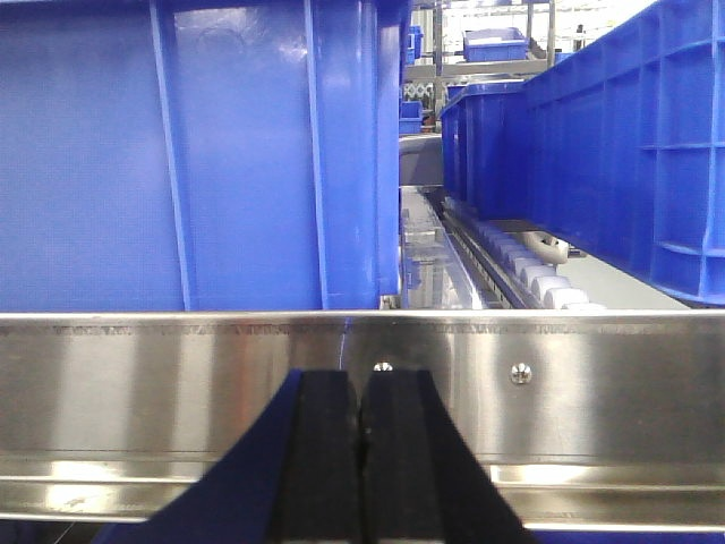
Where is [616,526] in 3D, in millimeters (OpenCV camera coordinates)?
(113, 118, 237)

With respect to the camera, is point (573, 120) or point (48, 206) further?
point (573, 120)

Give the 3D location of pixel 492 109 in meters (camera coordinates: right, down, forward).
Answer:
(0.177, -0.171, 0.694)

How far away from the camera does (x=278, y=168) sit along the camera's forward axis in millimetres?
249

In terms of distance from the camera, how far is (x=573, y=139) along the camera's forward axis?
0.490 m

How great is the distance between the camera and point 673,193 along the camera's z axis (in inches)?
12.54

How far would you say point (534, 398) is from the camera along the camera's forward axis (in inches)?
9.59

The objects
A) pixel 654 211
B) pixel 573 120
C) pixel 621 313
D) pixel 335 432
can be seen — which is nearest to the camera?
pixel 335 432

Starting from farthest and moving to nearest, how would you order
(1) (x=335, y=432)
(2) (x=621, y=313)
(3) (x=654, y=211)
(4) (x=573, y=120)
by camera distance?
(4) (x=573, y=120), (3) (x=654, y=211), (2) (x=621, y=313), (1) (x=335, y=432)

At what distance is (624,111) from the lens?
14.55 inches

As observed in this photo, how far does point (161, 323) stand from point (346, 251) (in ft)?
0.312

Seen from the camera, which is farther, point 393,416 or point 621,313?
point 621,313

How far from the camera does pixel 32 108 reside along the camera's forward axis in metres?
0.250

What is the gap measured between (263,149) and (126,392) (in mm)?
131

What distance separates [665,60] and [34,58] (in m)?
0.320

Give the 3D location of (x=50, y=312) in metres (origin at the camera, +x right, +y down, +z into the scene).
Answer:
(-0.145, 0.031, 0.273)

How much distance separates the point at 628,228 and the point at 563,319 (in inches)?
7.04

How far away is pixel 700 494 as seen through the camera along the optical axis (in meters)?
0.242

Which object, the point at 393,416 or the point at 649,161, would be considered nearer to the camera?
the point at 393,416

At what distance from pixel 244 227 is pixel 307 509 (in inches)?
7.74

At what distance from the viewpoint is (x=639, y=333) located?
0.237 m

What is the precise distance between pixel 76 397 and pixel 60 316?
0.042 meters

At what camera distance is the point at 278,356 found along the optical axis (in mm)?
267
